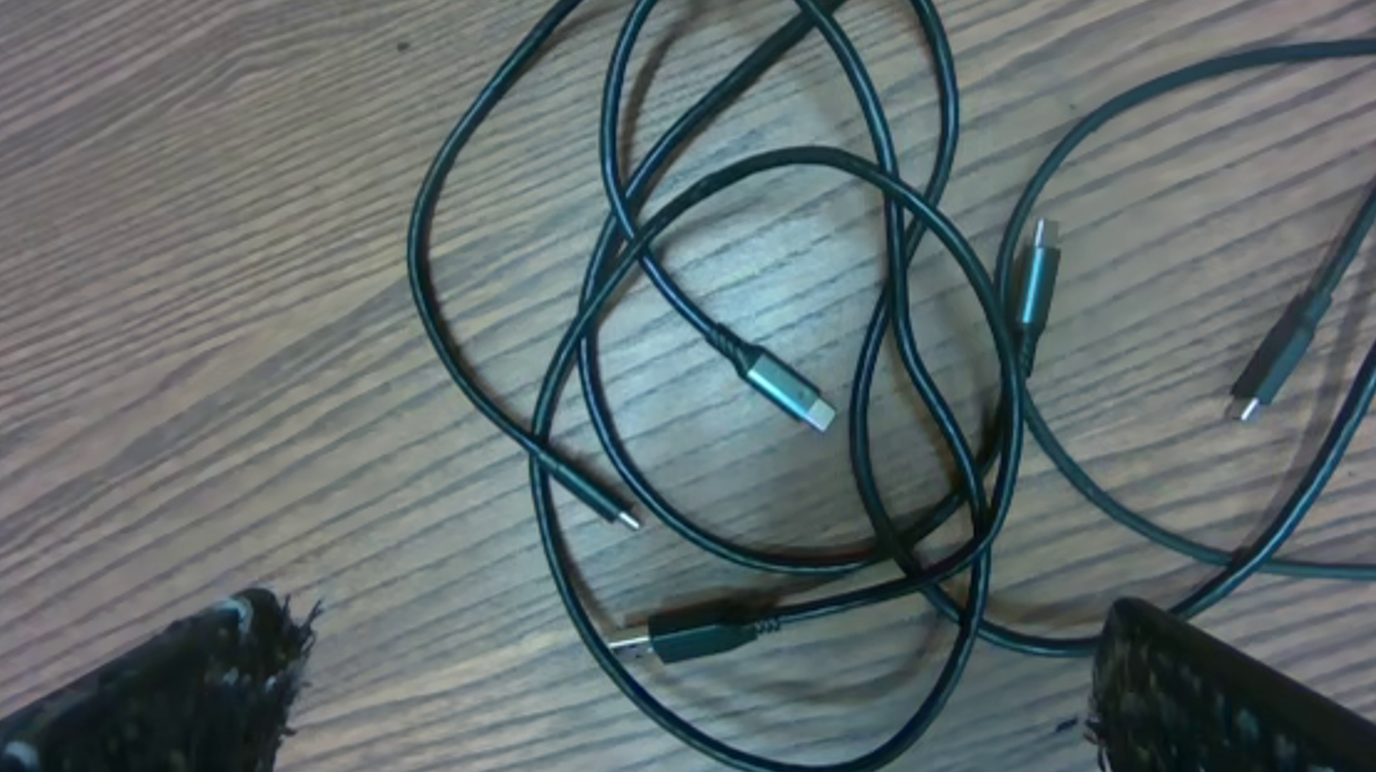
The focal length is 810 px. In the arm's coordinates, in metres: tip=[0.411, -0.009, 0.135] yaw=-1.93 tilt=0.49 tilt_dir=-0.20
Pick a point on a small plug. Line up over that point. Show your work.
Small plug: pixel (1292, 333)
Where the gripper would land: (752, 484)
Offset right in the image: about 0.146 m
Offset up in the image: about 0.043 m
Image right, in the arm's axes = (cos(yaw), sin(yaw)) = (cos(-1.93), sin(-1.93)) = (-0.352, -0.936)
Image up, in the arm's axes = (-sin(yaw), cos(yaw)) = (0.936, -0.352)
Move = offset right * image right + offset up * image up = 0.146 * (-0.352, -0.936) + 0.043 * (0.936, -0.352) = (-0.011, -0.152) m
Target = tip + move = (0.411, -0.009) + (-0.011, -0.152) = (0.400, -0.161) m
Distance to move = sqrt((-0.011)^2 + (-0.152)^2) = 0.152 m
Lined up before moving (within 0.02 m)? 0.152 >= 0.02, so no
